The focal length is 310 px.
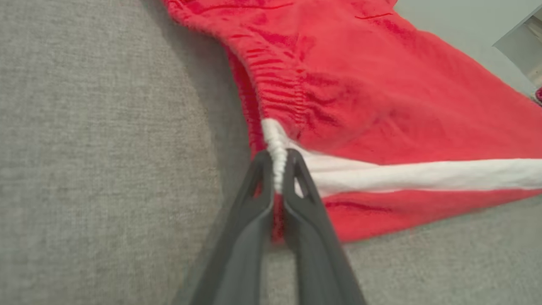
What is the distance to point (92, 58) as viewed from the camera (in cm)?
12.1

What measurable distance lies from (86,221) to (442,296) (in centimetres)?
14.9

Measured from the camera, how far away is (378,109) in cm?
15.8

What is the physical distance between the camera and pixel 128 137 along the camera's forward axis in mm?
111

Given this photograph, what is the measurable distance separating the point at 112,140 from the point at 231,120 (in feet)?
0.160

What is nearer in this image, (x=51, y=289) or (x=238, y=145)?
(x=51, y=289)

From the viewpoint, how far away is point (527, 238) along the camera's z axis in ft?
0.652

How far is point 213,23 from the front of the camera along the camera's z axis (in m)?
0.143

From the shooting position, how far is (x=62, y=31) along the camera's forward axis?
12.1cm

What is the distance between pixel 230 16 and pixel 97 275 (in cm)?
13.5

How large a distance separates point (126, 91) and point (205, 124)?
0.109ft

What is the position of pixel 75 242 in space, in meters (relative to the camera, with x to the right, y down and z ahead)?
(-0.056, 0.026, 0.088)

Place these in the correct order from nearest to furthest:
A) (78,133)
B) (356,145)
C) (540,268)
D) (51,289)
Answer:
(51,289), (78,133), (356,145), (540,268)

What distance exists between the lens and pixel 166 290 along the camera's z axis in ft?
0.303

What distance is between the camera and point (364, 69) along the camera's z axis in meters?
0.186

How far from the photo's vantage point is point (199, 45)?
0.499 feet

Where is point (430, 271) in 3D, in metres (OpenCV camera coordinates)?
(0.076, 0.056, 0.144)

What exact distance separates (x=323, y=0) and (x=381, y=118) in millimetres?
98

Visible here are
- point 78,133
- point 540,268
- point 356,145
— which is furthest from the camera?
point 540,268

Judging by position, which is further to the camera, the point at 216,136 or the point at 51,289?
the point at 216,136

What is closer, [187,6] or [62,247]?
[62,247]

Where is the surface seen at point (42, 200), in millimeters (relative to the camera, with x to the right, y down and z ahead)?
(-67, 14, 89)

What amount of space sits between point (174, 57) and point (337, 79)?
0.264 ft
